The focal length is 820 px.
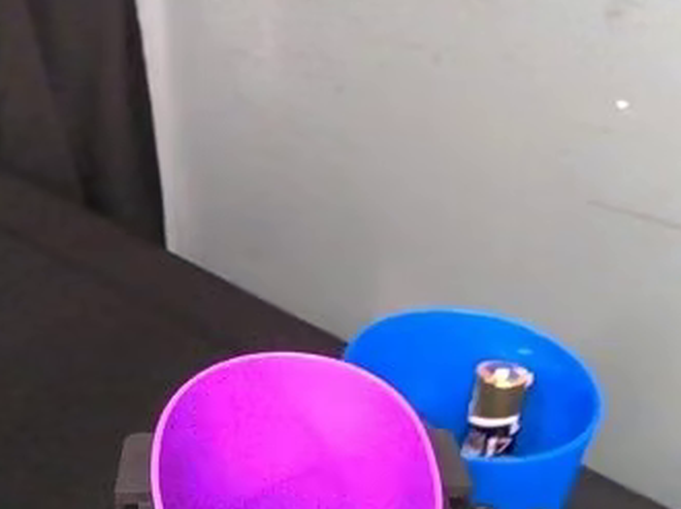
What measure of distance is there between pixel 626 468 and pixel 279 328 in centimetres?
46.4

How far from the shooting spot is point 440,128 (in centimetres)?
73.2

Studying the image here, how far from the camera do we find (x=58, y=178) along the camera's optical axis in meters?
0.89

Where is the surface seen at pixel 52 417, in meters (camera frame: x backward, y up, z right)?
(-0.440, -0.091, -0.159)

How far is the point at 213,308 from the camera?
512mm

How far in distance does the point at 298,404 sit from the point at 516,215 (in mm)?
590

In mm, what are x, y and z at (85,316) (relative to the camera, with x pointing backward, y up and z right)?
(-506, -40, -162)

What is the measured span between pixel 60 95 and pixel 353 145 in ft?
1.06

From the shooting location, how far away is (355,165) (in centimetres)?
81.9

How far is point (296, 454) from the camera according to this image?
17.2 cm

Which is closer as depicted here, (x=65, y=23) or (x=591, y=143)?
(x=591, y=143)

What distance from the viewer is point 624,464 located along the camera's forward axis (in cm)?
81.2

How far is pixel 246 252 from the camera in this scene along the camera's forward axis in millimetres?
1004

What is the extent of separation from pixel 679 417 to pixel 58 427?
1.770 feet

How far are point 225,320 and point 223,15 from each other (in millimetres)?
430

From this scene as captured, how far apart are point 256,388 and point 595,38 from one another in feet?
1.71

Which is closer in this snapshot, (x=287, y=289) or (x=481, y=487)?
(x=481, y=487)

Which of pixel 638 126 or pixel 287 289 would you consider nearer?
pixel 638 126

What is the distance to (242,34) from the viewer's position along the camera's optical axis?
2.673 ft

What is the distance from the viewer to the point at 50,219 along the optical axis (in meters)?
0.59

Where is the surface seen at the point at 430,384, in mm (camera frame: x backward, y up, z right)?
(-242, -37, 25)

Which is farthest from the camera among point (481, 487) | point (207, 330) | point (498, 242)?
point (498, 242)

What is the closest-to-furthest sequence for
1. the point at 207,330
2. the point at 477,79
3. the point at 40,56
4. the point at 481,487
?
the point at 481,487, the point at 207,330, the point at 477,79, the point at 40,56
